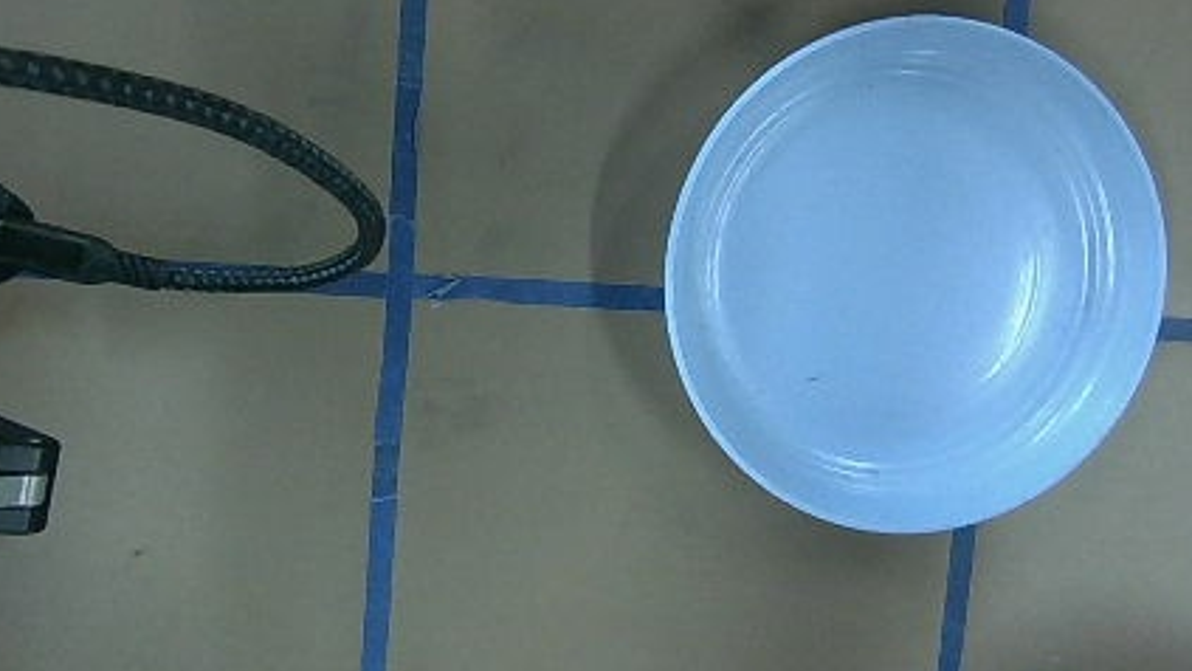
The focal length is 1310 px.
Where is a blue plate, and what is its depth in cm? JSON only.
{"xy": [920, 249], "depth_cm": 52.4}
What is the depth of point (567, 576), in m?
0.526
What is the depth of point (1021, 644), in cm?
54.8
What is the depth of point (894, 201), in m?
0.521
